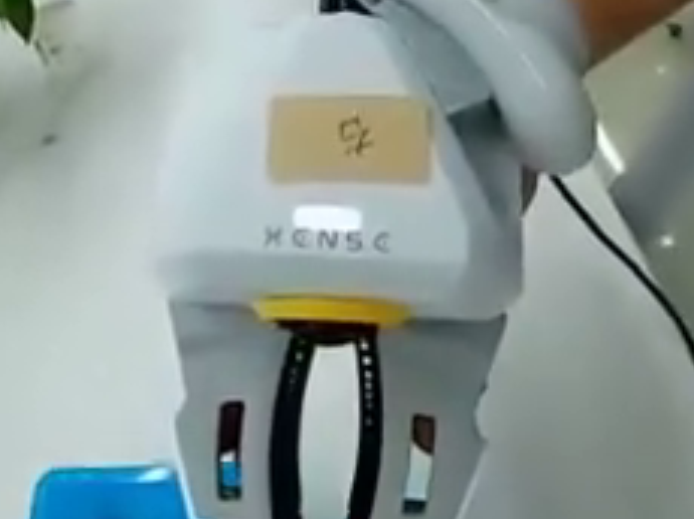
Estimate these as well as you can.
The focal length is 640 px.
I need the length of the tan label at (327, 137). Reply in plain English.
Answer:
At its longest, the tan label at (327, 137) measures roughly 2.5 centimeters.
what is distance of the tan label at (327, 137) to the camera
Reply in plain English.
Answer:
The tan label at (327, 137) sits 9.6 centimeters from the camera.
